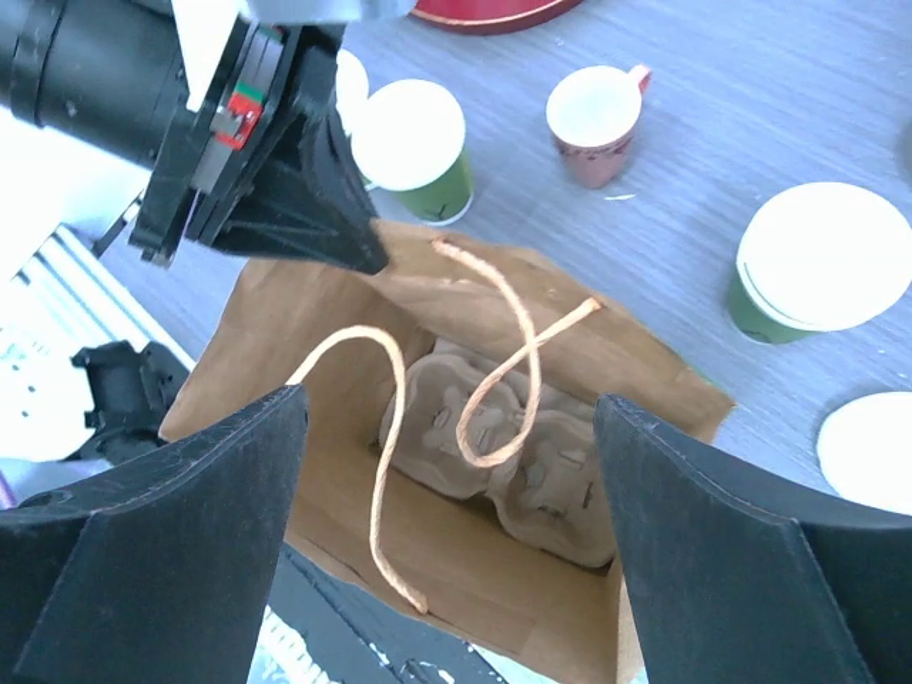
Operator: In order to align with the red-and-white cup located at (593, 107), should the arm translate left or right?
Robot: For the red-and-white cup located at (593, 107), it's right.
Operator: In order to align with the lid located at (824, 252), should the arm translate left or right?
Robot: For the lid located at (824, 252), it's right.
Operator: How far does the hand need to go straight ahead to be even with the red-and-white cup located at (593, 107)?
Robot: 13.0in forward.
